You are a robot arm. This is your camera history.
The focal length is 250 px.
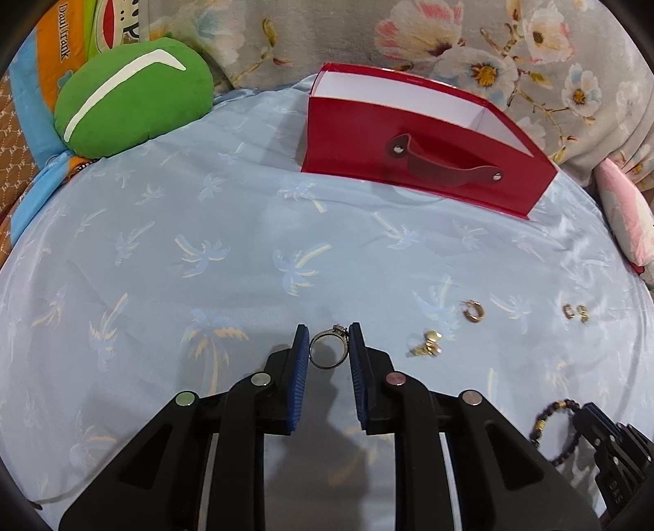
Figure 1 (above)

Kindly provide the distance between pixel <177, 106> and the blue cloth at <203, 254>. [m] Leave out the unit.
0.382

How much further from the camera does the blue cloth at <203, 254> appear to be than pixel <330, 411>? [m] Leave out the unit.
0.061

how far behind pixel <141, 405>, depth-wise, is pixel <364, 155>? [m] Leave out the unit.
0.147

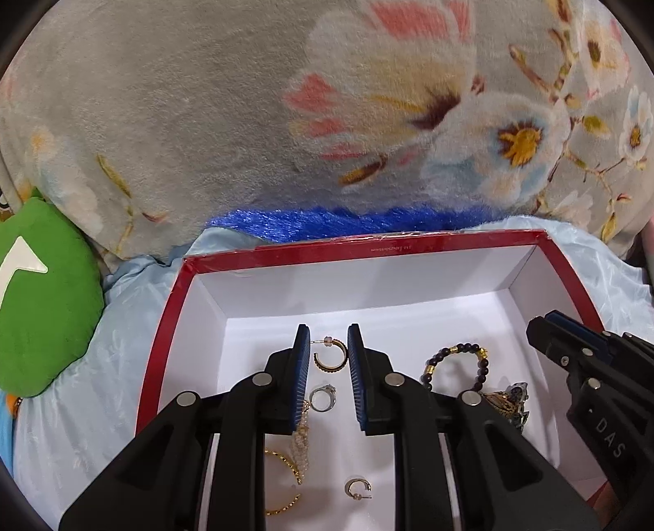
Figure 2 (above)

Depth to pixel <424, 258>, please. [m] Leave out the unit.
0.192

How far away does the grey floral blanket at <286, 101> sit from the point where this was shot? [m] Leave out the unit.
0.186

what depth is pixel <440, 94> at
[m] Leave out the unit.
0.176

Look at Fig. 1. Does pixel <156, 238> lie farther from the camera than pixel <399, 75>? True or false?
False.

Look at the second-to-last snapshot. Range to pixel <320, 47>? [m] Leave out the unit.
0.384

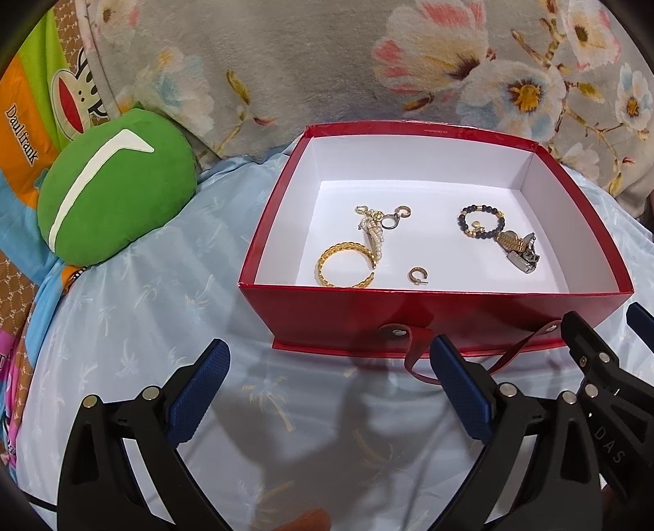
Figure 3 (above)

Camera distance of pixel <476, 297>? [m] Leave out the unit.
0.119

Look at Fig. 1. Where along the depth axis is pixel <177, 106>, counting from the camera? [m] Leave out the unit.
0.343

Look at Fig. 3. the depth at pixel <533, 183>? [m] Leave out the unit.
0.258

